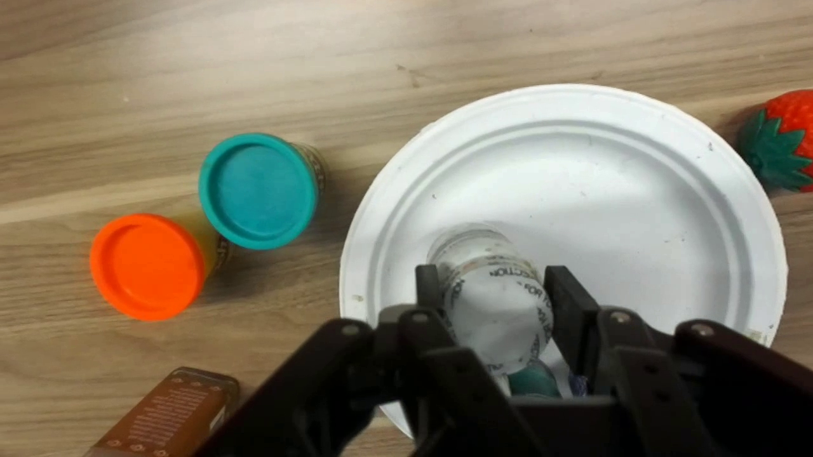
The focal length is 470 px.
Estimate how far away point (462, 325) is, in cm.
15.9
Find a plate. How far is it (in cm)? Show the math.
Location: (635, 216)
Opposite edges: (362, 198), (777, 220)
Size in pixels = √((777 - 362)² + (220 - 198)²) = 416 px
Actual size ≈ 19.4 cm
Depth = focal length × actual size / size in pixels = 470 × 19.4 / 416 = 21.9 cm
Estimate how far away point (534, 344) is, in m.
0.160
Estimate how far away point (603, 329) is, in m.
0.121
